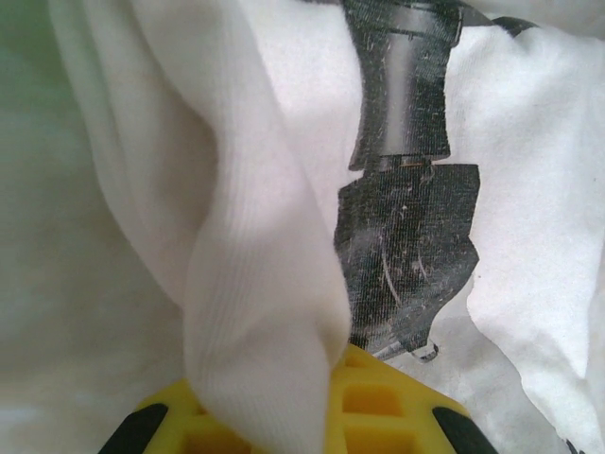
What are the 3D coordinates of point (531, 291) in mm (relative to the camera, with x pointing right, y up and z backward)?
(77, -20, -121)

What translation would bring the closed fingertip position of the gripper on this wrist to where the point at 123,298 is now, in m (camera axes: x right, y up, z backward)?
(-0.054, 0.013, -0.021)

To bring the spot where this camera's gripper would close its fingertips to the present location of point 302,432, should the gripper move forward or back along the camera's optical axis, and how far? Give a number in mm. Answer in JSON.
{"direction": "back", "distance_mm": 36}

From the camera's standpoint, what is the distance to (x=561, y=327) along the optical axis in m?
0.13

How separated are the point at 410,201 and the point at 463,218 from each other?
18 millimetres

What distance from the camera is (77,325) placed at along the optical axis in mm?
110

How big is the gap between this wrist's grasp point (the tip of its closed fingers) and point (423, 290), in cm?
3.8

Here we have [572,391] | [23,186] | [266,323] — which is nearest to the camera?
[266,323]

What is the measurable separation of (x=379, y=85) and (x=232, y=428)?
0.08m

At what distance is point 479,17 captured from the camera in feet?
0.31

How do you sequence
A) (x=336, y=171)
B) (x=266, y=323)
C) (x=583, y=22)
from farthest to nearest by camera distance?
(x=583, y=22), (x=336, y=171), (x=266, y=323)

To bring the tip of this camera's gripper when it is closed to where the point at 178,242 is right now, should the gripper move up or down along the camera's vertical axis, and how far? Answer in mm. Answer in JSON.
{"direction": "up", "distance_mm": 32}

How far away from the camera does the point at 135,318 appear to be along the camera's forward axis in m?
0.12

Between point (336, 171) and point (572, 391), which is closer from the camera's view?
point (336, 171)

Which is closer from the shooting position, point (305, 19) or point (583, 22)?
point (305, 19)

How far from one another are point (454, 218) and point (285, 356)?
0.06 metres

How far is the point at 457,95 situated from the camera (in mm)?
96

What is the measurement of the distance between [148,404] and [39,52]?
4.06 inches

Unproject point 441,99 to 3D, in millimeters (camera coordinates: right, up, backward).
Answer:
(37, 33, -94)

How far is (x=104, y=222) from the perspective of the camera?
0.11 m

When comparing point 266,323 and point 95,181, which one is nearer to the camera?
point 266,323

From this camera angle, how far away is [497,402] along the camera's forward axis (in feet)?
0.38

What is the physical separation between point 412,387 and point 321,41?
0.228ft

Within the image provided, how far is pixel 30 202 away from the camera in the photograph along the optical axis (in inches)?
4.16

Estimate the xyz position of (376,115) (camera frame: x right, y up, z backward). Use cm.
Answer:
(1.9, 2.6, -8.6)

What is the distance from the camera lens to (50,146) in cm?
10.7

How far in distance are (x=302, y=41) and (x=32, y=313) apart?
104 mm
